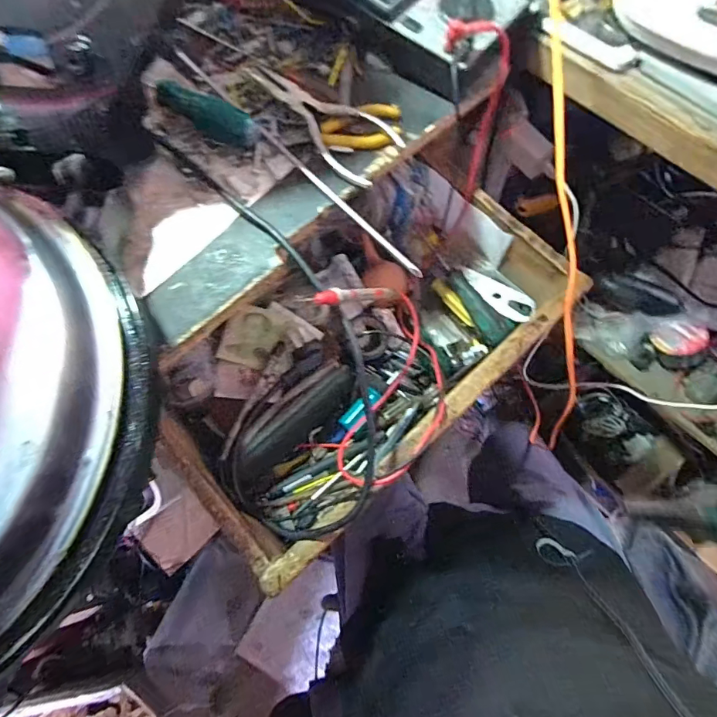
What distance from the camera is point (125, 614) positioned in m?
0.93

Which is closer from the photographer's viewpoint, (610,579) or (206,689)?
(610,579)

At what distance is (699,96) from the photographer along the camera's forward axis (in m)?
0.37

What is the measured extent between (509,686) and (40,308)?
0.62 m

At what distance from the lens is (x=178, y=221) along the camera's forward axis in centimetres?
38.6

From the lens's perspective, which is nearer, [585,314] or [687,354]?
[687,354]

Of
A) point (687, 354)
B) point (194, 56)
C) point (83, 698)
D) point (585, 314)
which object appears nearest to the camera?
point (194, 56)

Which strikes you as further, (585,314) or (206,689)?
(206,689)

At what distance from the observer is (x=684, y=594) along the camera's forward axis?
56.4 centimetres

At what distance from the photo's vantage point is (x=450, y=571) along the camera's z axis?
2.003ft

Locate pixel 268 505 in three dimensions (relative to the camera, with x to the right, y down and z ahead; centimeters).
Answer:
(-9.0, 14.7, 47.1)

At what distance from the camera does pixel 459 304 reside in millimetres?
525

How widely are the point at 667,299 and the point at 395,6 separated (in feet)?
1.82

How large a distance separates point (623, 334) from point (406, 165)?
1.445 feet

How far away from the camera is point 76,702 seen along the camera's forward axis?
2.785ft

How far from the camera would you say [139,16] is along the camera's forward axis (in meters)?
0.42

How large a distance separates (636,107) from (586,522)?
1.576 feet

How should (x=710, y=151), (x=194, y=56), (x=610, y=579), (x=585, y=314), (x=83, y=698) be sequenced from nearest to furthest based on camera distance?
(x=710, y=151) → (x=194, y=56) → (x=610, y=579) → (x=585, y=314) → (x=83, y=698)

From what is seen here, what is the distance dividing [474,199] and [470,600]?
48.2 centimetres

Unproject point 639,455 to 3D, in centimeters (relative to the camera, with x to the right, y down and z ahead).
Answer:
(50.8, 17.6, 85.3)

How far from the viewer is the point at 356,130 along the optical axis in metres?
0.40

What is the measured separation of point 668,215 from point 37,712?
1312 millimetres

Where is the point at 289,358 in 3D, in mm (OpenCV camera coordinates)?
(-70, 0, 480)
